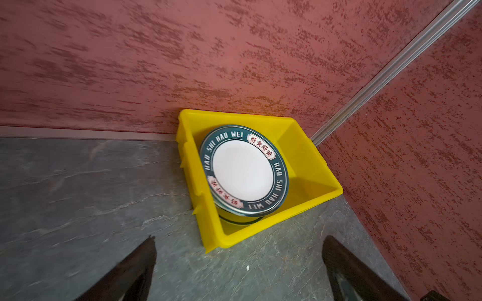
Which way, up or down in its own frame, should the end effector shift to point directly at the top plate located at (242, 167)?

Down

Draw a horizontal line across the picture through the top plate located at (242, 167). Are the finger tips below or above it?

Below

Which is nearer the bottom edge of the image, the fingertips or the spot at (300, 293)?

The spot at (300, 293)

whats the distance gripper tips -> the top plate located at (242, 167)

Roughly 26.8 centimetres

